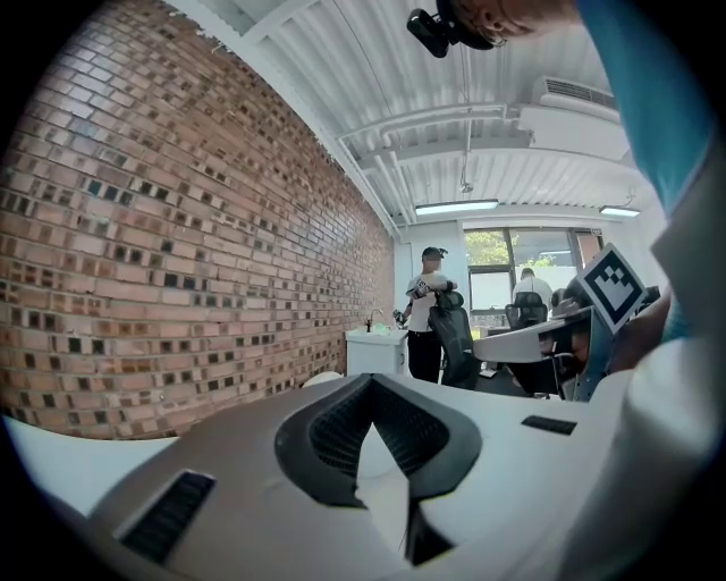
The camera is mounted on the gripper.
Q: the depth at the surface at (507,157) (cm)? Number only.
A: 157.1
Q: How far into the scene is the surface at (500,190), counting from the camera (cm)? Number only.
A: 225.7
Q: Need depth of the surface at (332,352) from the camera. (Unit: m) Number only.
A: 1.409
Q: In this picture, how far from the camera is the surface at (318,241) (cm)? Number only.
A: 128.6
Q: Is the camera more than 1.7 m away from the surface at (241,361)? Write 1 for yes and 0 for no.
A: 0
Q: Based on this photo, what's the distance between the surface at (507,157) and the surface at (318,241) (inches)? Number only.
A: 103.3
